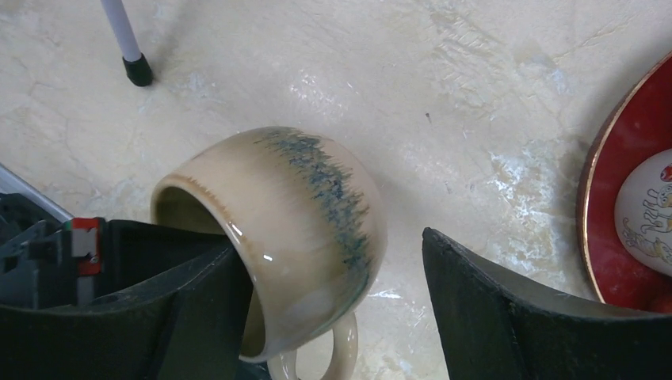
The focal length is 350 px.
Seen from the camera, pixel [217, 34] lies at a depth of 30.0 centimetres.
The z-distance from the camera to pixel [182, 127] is 31.3 centimetres.
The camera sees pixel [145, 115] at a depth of 31.6 centimetres.
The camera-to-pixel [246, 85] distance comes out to 30.1 centimetres.
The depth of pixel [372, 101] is 29.0 centimetres.
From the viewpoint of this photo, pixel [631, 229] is 25.3 centimetres away.
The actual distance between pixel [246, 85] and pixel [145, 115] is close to 10.1 centimetres.
